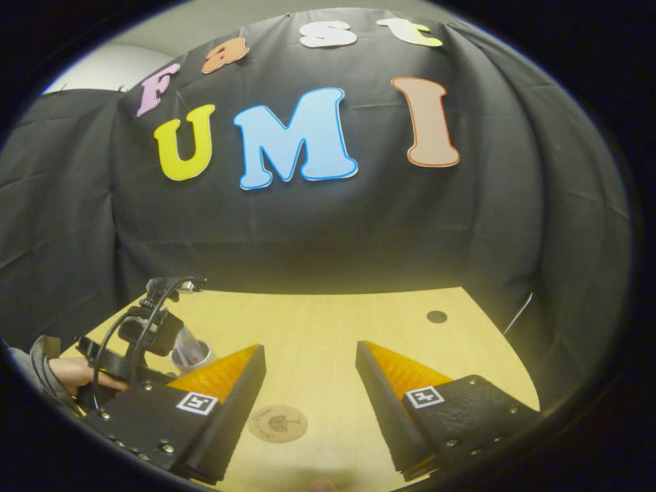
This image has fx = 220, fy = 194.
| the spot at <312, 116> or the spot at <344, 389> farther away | The spot at <312, 116>. |
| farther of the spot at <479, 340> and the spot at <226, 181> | The spot at <226, 181>. |
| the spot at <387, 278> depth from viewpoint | 23.8 inches. |
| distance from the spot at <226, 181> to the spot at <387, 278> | 22.8 inches. |
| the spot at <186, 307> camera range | 21.6 inches. |
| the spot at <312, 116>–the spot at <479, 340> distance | 29.2 inches. |
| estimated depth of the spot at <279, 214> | 23.6 inches. |
